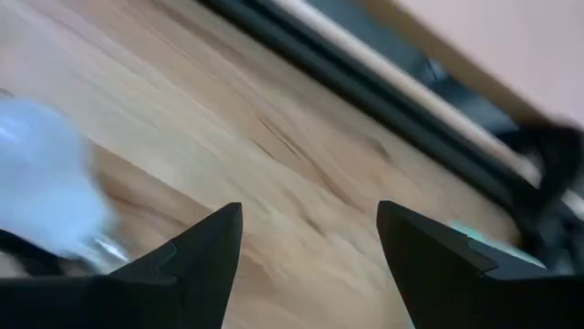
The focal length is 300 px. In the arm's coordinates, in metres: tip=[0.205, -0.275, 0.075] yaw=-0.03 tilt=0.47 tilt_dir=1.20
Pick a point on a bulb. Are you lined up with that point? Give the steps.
Bulb: pixel (57, 213)
Spot straight below the gripper: (287, 201)
Offset right in the image ≈ -0.108 m
Offset up in the image ≈ -0.002 m
Image right, in the arm's axes = (cos(yaw), sin(yaw)) = (cos(-0.03), sin(-0.03)) = (1.000, -0.030)
Image up, in the arm's axes = (-sin(yaw), cos(yaw)) = (0.030, 1.000)
Move = offset right × image right + offset up × image up = -0.108 × (1.000, -0.030) + (-0.002) × (0.030, 1.000) = (-0.108, 0.001) m
Goal = tip + move = (0.205, -0.275) + (-0.108, 0.001) = (0.097, -0.274) m
Distance to move = √((-0.108)² + 0.001²) = 0.108 m
Lined up (within 0.02 m)? 0.108 ≥ 0.02, so no
